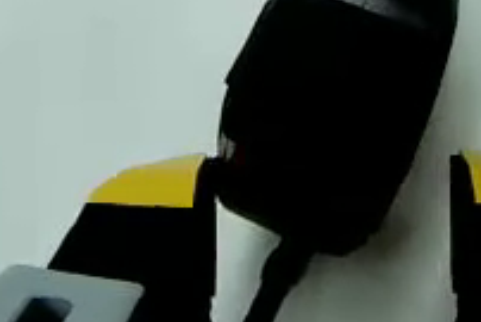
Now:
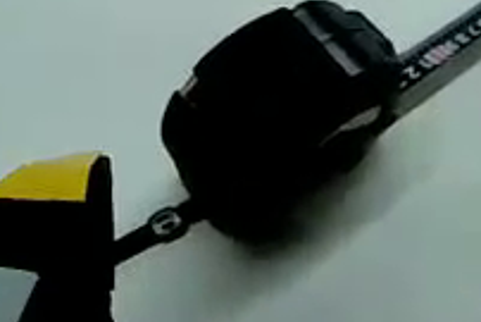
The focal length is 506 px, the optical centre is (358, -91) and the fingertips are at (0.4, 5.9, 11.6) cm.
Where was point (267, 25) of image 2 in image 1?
[285, 17]
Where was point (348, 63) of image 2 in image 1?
[404, 11]
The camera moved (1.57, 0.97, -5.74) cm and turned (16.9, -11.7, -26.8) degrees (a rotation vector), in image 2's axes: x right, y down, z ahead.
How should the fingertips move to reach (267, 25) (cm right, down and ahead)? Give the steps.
Match in image 1: (285, 17)
Lens distortion: small
Without the rotation = (285, 17) rotated by (-16.9, 11.7, 26.8) degrees = (303, 153)
Shift in y = 153 - 25 = 128 px
Pixels from centre = 153 - (-91) = 244 px
Depth = (focal length × move down - pixels from centre × move ahead) / shift = (506 × 0.97 - 244 × (-5.74)) / 128 = (490.82 - (-1400.56)) / 128 = 1891.38 / 128 = 14.8 cm
Right of the camera = (x - centre x) × depth / focal length = (267 - 358) × 14.8 / 506 = -2.7 cm
Down from the camera = (y - centre y) × depth / focal length = (25 - (-91)) × 14.8 / 506 = 3.4 cm
From the fingertips = (right, down, depth) - fingertips = (-2.7, 3.4, 14.8) - (0.4, 5.9, 11.6) = (-3.1, -2.5, 3.2) cm
Would closing now pinch that exact spot? no
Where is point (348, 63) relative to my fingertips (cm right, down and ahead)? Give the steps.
Match in image 1: (404, 11)
Lens distortion: small
Without the rotation = (404, 11) rotated by (-16.9, 11.7, 26.8) degrees = (422, 220)
Shift in y = 220 - 63 = 157 px
Pixels from centre = 220 - (-91) = 311 px
Depth = (focal length × move down - pixels from centre × move ahead) / shift = (506 × 0.97 - 311 × (-5.74)) / 157 = (490.82 - (-1785.14)) / 157 = 2275.96 / 157 = 14.5 cm
Right of the camera = (x - centre x) × depth / focal length = (348 - 358) × 14.5 / 506 = -0.3 cm
Down from the camera = (y - centre y) × depth / focal length = (63 - (-91)) × 14.5 / 506 = 4.4 cm
From the fingertips = (right, down, depth) - fingertips = (-0.3, 4.4, 14.5) - (0.4, 5.9, 11.6) = (-0.7, -1.5, 2.9) cm
Would closing now pinch that exact spot? no
